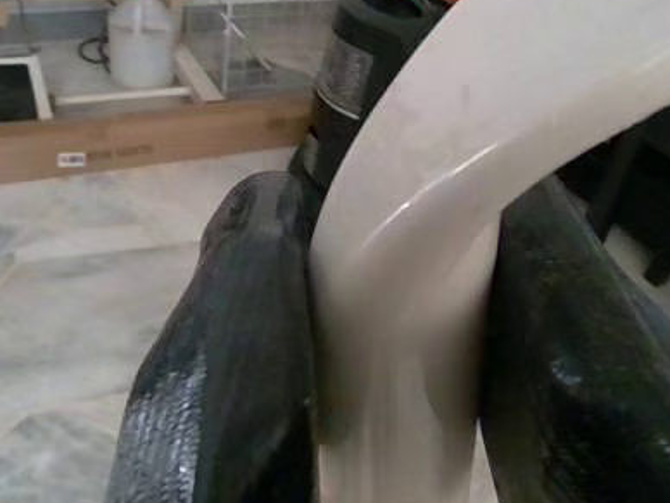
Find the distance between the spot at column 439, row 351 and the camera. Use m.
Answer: about 0.072m
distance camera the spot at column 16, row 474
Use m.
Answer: about 0.819m
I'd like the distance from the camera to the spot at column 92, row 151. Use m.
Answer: about 1.282m
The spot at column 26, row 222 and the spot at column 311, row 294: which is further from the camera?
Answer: the spot at column 26, row 222
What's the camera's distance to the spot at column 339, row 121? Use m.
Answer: about 1.163m
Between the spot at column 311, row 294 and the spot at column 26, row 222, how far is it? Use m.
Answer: about 1.218m
